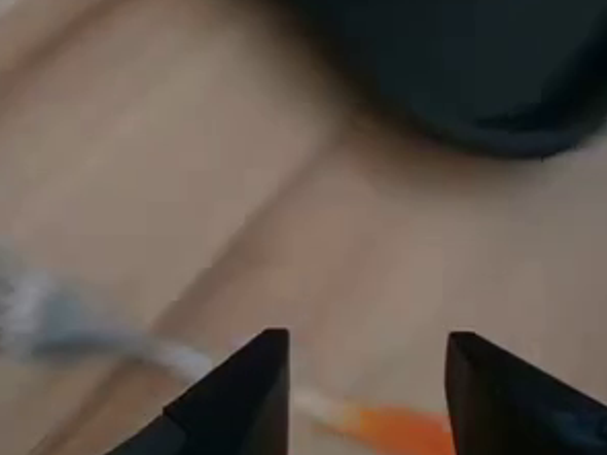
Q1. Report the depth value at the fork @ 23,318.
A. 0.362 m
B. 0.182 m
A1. B.

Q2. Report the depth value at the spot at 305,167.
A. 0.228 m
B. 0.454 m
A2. A.

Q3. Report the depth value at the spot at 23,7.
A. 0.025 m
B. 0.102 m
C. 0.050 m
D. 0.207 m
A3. D.

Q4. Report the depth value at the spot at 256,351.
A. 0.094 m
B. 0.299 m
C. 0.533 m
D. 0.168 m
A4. A.

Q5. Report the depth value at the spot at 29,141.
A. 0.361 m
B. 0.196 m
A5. B.

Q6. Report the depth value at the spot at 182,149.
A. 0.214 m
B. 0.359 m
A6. A.

